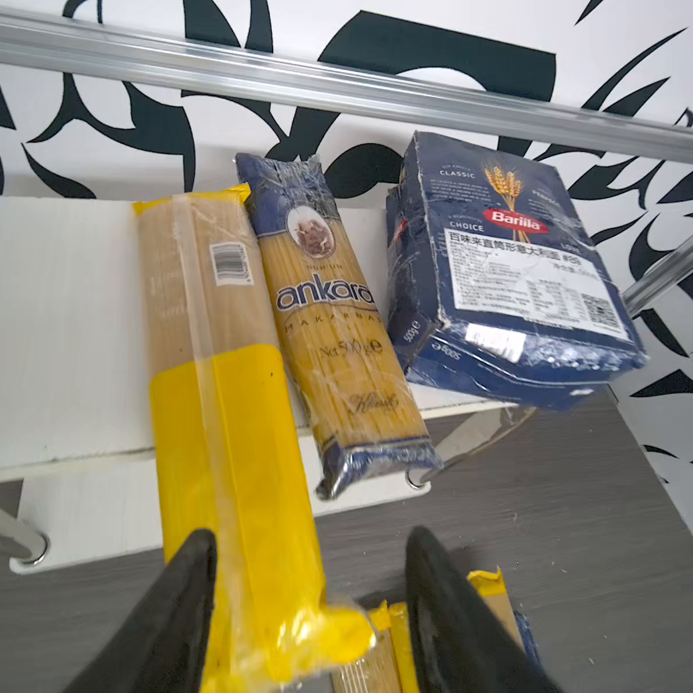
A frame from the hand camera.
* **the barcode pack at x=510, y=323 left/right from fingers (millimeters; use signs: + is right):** 124
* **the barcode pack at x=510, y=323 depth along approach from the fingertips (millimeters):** 149
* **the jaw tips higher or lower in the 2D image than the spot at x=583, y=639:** higher
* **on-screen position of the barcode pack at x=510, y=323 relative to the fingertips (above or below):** above
